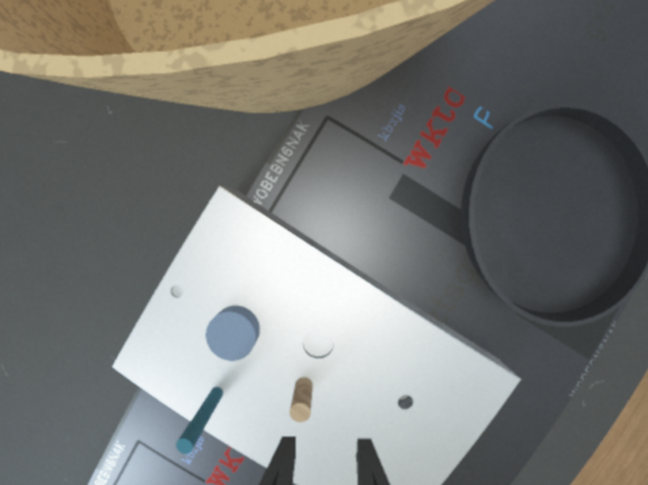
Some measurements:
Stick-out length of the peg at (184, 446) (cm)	5.2cm
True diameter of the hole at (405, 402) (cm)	0.7cm
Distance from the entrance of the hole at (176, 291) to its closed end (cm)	0.3cm
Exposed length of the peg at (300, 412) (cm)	3.0cm
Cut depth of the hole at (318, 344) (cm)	0.4cm
